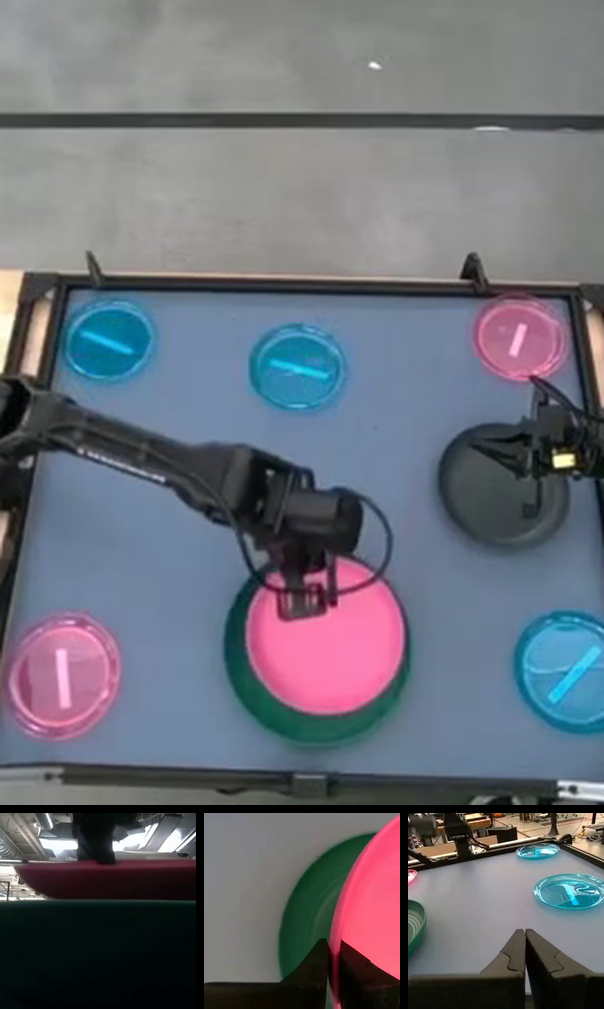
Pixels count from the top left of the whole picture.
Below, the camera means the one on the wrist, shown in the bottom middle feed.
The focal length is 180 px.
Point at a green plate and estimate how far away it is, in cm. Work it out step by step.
Location: (305, 913)
Edges: (282, 976), (343, 842)
Size in the image = √((343 − 282)² + (976 − 842)²) = 147 px
Actual size ≈ 18.0 cm
Depth = focal length × actual size / size in the image = 180 × 18.0 / 147 = 22.0 cm
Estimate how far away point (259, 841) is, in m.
0.212
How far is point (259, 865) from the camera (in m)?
0.211
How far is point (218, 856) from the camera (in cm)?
20.5
